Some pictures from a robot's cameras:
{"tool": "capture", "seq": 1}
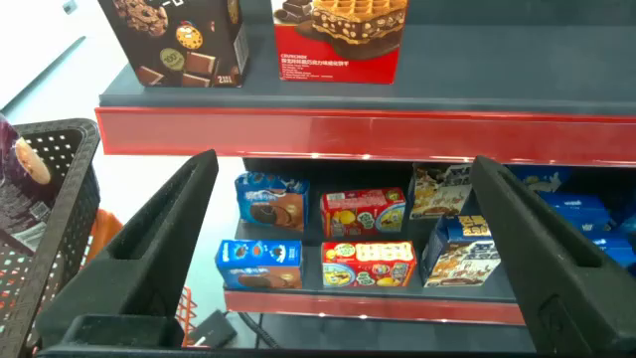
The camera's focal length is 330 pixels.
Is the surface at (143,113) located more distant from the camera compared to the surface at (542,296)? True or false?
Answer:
true
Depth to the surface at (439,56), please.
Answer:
That's 0.305 m.
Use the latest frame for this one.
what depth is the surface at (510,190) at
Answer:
It's roughly 0.106 m from the lens.
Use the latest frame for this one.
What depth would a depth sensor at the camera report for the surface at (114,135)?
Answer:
Close to 0.271 m.
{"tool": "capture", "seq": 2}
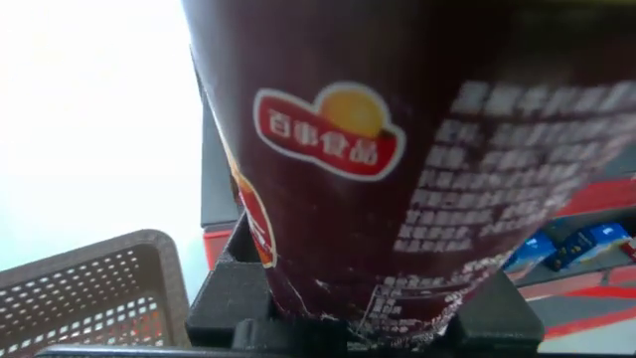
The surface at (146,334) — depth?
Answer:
Looks like 0.354 m.
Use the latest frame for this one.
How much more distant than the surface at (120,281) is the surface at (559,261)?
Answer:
0.302 m, approximately.
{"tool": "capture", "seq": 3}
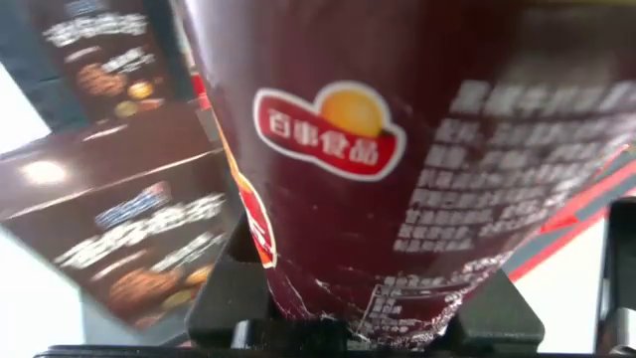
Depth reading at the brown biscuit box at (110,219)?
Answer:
Close to 0.142 m.
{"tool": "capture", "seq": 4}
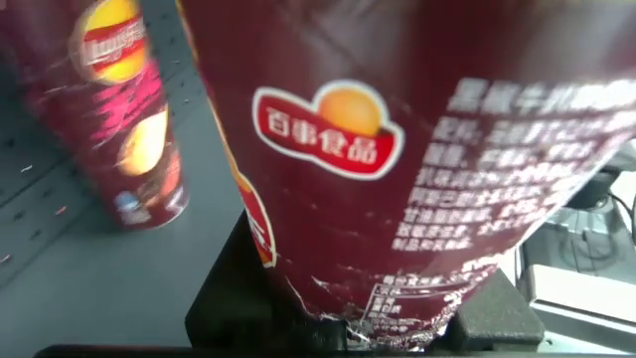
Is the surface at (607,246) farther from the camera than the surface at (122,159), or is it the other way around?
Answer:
Probably the surface at (607,246).
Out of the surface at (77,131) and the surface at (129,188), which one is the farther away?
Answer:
I'd go with the surface at (129,188).
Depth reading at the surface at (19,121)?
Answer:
That's 0.208 m.
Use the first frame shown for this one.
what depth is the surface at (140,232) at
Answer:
It's roughly 0.089 m from the lens.
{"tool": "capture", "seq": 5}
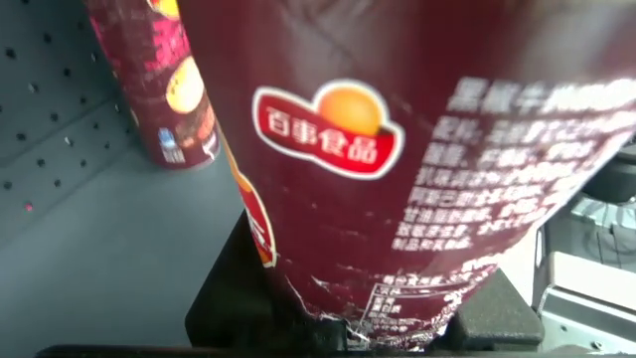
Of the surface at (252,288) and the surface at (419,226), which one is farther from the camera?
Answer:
The surface at (252,288) is further.
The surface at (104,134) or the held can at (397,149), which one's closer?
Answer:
Should be the held can at (397,149).
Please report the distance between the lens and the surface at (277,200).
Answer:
Looks like 0.050 m.
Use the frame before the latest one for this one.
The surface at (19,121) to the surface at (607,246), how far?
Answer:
About 0.651 m, straight-line.
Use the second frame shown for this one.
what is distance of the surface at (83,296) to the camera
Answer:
Close to 0.339 m.
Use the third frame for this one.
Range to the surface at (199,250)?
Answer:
Maybe 0.188 m.
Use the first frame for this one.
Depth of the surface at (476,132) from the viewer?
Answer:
Looks like 0.244 m.
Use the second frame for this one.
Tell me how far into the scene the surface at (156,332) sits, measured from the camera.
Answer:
Somewhere near 0.355 m.
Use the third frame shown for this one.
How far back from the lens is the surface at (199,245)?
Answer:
Depth: 0.185 m.
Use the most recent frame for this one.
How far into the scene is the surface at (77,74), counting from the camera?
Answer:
Roughly 0.228 m.
